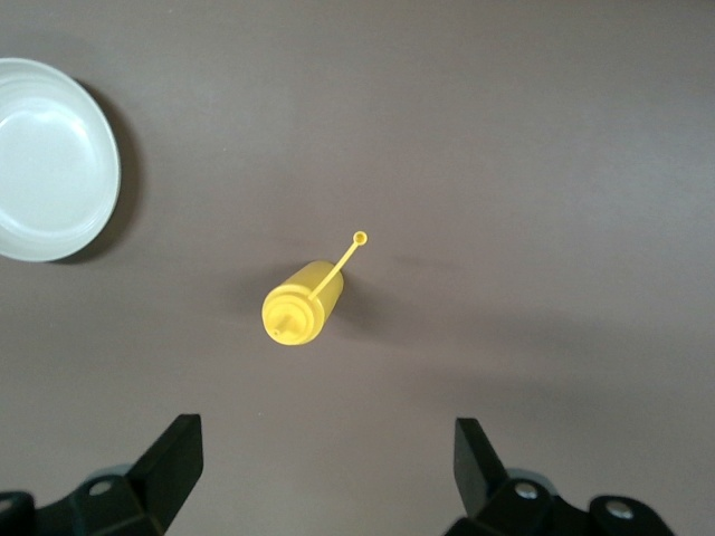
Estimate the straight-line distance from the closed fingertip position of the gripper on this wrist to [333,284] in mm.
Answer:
245

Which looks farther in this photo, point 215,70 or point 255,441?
point 255,441

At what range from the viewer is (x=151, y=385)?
49.2 centimetres

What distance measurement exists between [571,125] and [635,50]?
0.087m

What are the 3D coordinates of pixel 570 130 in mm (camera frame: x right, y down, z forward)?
(206, -137, 420)

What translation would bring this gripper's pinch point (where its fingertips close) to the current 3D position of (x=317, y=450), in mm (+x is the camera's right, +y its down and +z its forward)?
(-38, 147, 328)

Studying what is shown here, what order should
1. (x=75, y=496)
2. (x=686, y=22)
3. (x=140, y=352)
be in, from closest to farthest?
(x=75, y=496) → (x=686, y=22) → (x=140, y=352)

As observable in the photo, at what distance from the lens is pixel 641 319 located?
44.5 cm

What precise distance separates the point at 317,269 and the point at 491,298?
0.182 meters

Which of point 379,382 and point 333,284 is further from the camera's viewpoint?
point 379,382

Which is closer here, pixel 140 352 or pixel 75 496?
pixel 75 496

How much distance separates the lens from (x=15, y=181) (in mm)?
457

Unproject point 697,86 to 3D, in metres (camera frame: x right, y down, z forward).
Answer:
(0.321, -0.174, 0.408)

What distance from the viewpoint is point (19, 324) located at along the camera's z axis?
49.0 cm

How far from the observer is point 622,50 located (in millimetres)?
407

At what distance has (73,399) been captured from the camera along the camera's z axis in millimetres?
501

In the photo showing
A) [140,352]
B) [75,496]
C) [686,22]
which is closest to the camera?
[75,496]

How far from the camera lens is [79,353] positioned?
0.491 metres

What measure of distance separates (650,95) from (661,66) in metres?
0.027

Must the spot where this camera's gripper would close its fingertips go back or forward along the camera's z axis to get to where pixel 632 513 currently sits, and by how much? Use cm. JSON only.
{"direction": "back", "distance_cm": 7.1}

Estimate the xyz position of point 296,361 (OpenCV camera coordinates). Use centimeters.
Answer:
(-7.0, 10.1, 47.6)

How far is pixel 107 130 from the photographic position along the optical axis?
0.426 meters

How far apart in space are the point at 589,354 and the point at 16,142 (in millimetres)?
642

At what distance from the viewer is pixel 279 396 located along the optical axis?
48.4 centimetres

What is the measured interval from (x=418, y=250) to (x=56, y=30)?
432 mm

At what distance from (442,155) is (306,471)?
0.382m

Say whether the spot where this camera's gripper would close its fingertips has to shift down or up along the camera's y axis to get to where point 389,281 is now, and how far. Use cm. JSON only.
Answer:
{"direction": "up", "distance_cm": 4.7}
